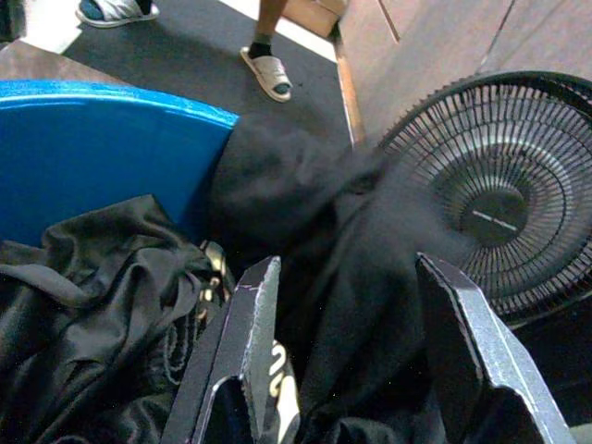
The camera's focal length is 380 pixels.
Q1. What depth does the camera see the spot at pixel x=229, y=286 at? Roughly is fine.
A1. Roughly 264 mm.

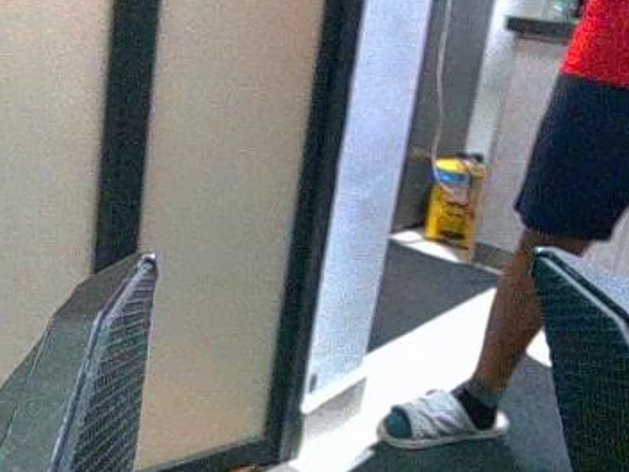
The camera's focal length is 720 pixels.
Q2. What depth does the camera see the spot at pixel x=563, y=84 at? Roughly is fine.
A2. Roughly 1147 mm.

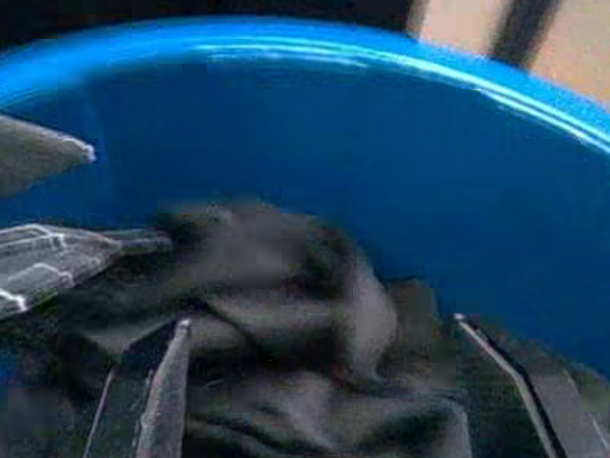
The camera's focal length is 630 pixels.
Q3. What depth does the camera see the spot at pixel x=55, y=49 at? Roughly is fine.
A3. Roughly 194 mm.

